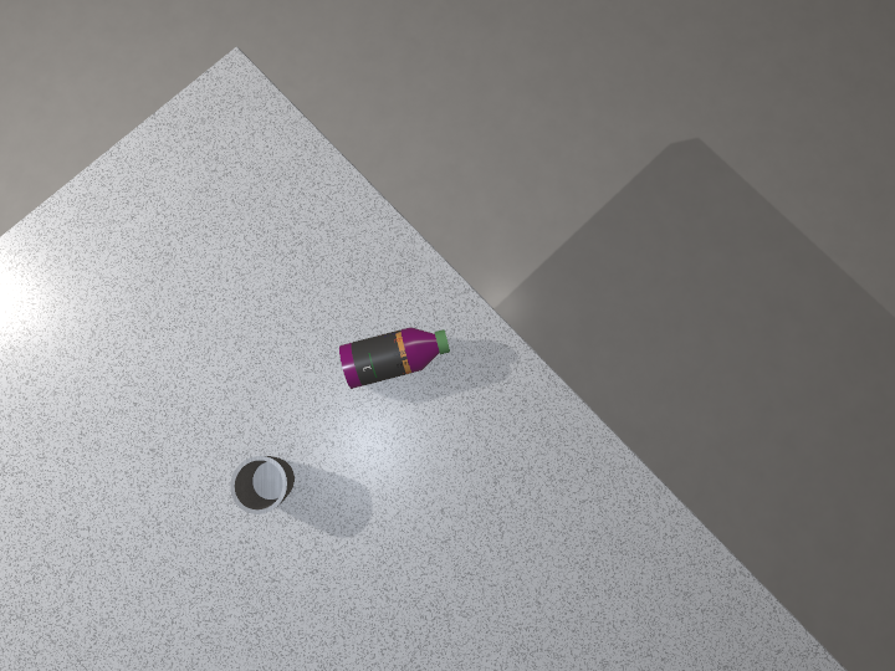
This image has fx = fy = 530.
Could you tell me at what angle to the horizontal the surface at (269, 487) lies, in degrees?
0 degrees
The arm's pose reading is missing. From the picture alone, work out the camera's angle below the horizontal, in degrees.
81 degrees
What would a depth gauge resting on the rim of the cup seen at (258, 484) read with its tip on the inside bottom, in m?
0.05 m
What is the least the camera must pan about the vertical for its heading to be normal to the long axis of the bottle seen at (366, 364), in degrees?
15 degrees
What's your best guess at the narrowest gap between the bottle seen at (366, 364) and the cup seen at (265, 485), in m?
0.12 m
